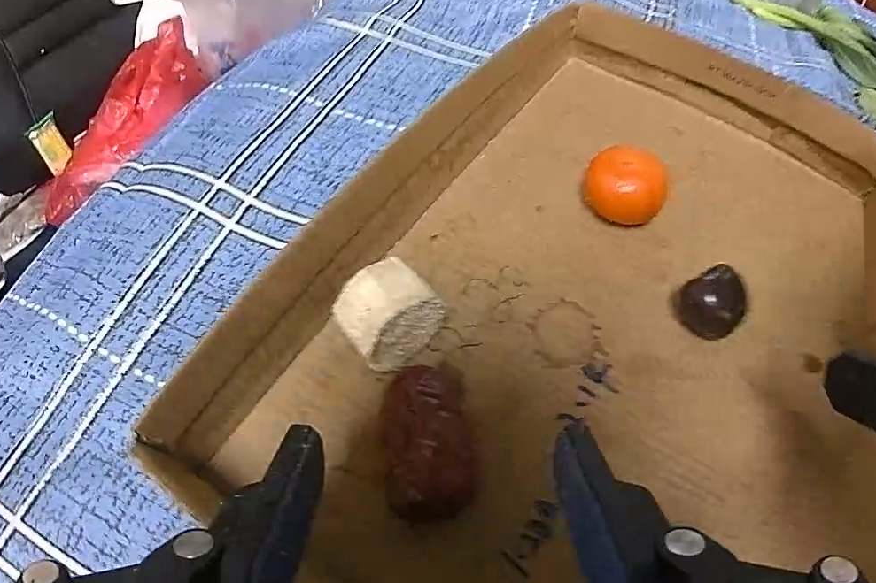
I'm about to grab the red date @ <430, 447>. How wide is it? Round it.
About 1 in
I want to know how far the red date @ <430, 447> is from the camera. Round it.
About 5 in
